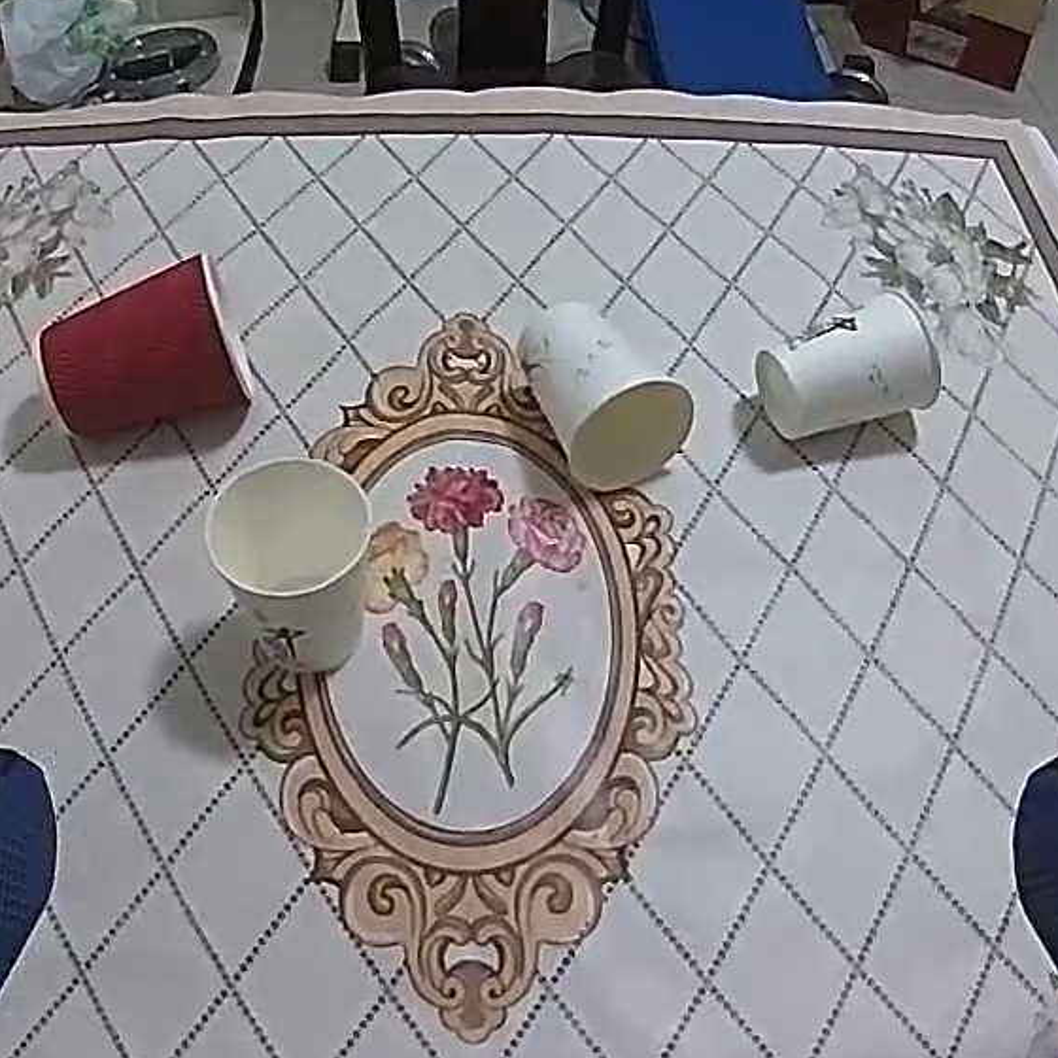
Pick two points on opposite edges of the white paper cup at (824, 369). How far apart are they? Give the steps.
Physical size ≈ 10.4 cm
Endpoints: (758, 386), (936, 343)
Size in the image = √((936 − 758)² + (386 − 343)²) = 183 px
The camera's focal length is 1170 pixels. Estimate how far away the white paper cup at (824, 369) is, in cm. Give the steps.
Distance = focal length × physical size ÷ size in the image = 1170 × 10.4 ÷ 183 = 66.5 cm
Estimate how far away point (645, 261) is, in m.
0.746
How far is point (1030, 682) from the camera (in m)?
0.556
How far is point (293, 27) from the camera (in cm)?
222.5
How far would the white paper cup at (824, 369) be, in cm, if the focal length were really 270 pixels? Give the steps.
Distance = focal length × physical size ÷ size in the image = 270 × 10.4 ÷ 183 = 15.3 cm
